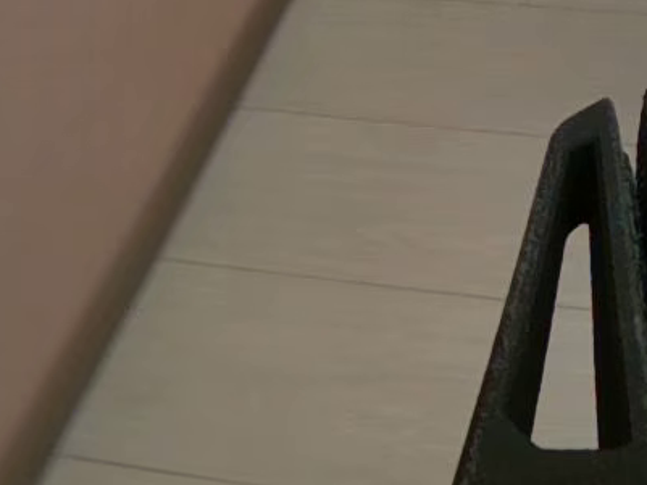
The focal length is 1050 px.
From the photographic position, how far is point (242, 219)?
40.30 inches

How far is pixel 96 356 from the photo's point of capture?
93.7 cm

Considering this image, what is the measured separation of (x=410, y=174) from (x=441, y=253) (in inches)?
4.07

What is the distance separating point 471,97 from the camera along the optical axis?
1069 millimetres

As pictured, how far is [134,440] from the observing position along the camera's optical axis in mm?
891

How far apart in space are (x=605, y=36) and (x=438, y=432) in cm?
49.8

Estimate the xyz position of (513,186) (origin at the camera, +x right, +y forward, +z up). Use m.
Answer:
(0.182, 0.986, 0.053)

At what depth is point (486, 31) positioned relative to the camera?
113.1cm

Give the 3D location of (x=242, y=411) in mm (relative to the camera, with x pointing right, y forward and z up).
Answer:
(-58, 889, -134)

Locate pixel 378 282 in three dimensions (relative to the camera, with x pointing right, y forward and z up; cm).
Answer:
(5.3, 94.5, -3.4)

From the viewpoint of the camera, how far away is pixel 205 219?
3.385 ft

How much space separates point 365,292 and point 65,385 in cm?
25.0

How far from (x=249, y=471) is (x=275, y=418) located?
4.8 centimetres

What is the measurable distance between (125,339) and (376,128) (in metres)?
0.31

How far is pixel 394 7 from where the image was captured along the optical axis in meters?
1.18

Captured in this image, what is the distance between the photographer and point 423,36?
1.15 meters

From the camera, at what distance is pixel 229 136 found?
109.7cm
